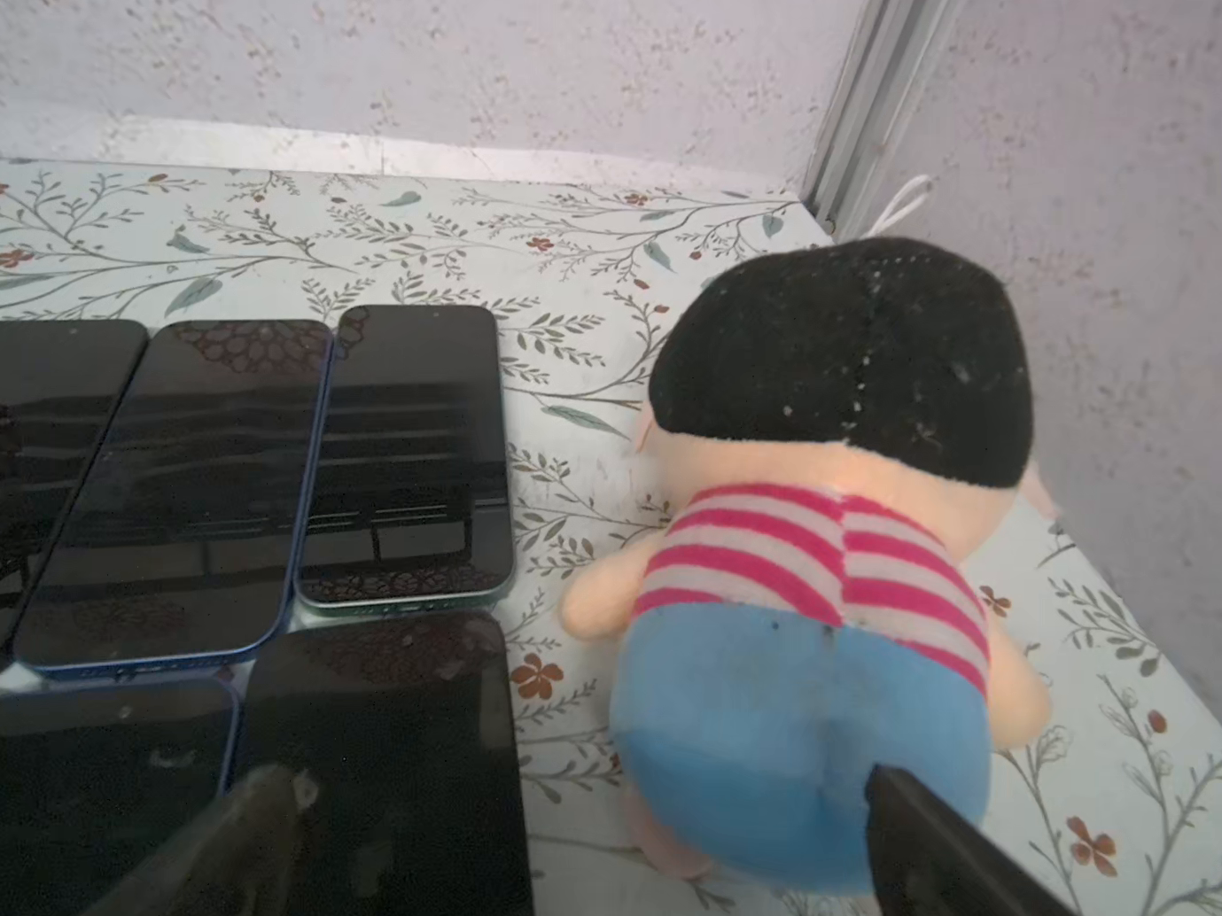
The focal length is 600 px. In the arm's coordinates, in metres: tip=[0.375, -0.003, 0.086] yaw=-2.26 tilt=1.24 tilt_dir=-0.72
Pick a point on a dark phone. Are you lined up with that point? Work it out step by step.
Dark phone: pixel (378, 705)
Where the gripper would land if lowered straight down: (550, 904)
Error right in the image ≈ -0.050 m
Error up in the image ≈ 0.042 m
Image right, in the arm's axes = (cos(yaw), sin(yaw)) = (cos(-2.26), sin(-2.26)) = (-0.636, -0.772)
Image up, in the arm's axes = (-sin(yaw), cos(yaw)) = (0.772, -0.636)
Move = error right × image right + error up × image up = -0.050 × (-0.636, -0.772) + 0.042 × (0.772, -0.636) = (0.064, 0.012) m
New position = tip + move = (0.375, -0.003) + (0.064, 0.012) = (0.439, 0.009) m
Distance to move = √(0.064² + 0.012²) = 0.065 m
Lined up (within 0.02 m)? 0.065 ≥ 0.02, so no
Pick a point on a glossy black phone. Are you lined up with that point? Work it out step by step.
Glossy black phone: pixel (166, 576)
Where the gripper would land if lowered straight down: (550, 904)
Error right in the image ≈ -0.123 m
Error up in the image ≈ 0.076 m
Image right, in the arm's axes = (cos(yaw), sin(yaw)) = (cos(-2.26), sin(-2.26)) = (-0.636, -0.772)
Image up, in the arm's axes = (-sin(yaw), cos(yaw)) = (0.772, -0.636)
Move = error right × image right + error up × image up = -0.123 × (-0.636, -0.772) + 0.076 × (0.772, -0.636) = (0.137, 0.047) m
New position = tip + move = (0.375, -0.003) + (0.137, 0.047) = (0.512, 0.044) m
Distance to move = √(0.137² + 0.047²) = 0.145 m
Lined up (within 0.02 m)? 0.145 ≥ 0.02, so no
